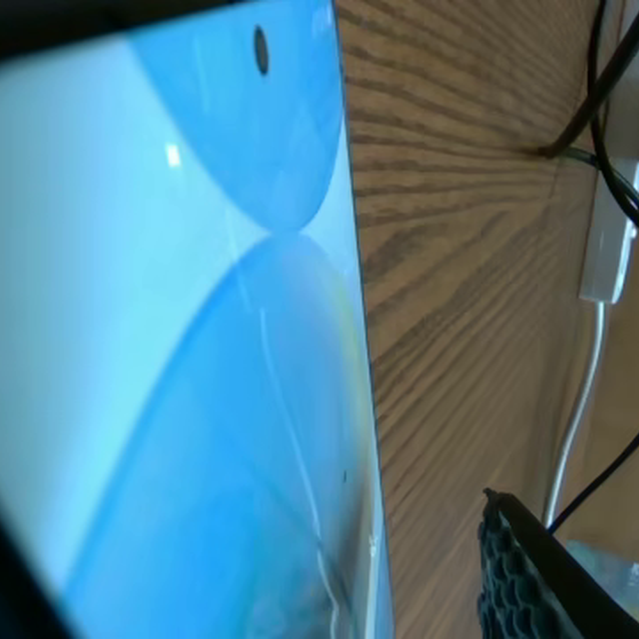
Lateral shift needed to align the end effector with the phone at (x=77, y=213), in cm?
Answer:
Left 2.5 cm
